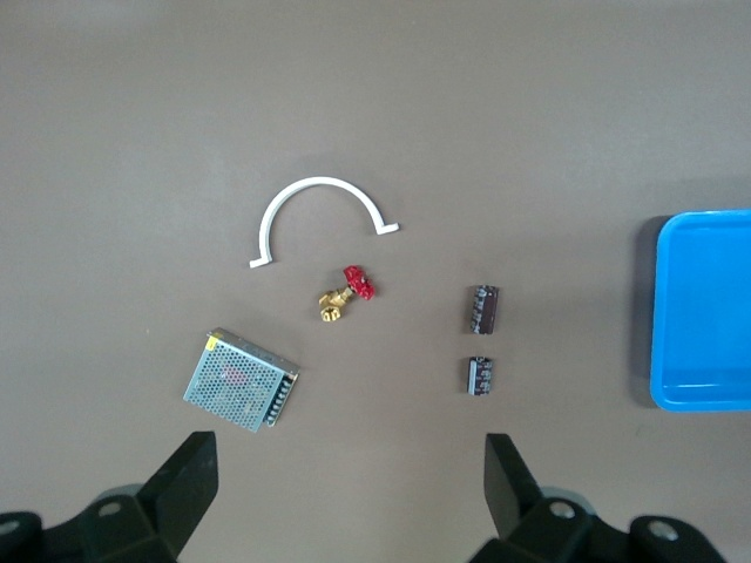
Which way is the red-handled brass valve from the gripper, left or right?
Left
